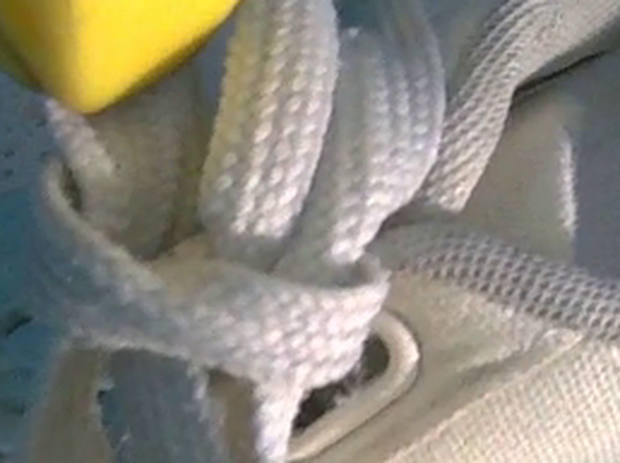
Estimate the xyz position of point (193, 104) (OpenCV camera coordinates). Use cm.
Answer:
(-1.1, -1.2, 8.6)

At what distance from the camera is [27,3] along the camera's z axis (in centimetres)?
6.9

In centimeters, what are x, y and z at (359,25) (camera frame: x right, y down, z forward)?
(0.5, -2.0, 9.2)

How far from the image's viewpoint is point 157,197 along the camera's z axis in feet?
0.28

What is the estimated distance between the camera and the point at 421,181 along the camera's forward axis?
0.09 m

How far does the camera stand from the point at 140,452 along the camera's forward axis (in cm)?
8.6

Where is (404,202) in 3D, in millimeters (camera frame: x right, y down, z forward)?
(9, -3, 91)

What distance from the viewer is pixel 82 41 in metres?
0.07

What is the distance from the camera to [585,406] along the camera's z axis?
0.315 feet

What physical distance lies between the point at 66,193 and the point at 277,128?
2.0 centimetres

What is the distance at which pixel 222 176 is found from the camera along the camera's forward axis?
0.08 metres

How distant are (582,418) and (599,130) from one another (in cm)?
6.9

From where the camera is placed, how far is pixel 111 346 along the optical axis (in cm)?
8.2

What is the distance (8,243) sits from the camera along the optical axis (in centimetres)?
13.8
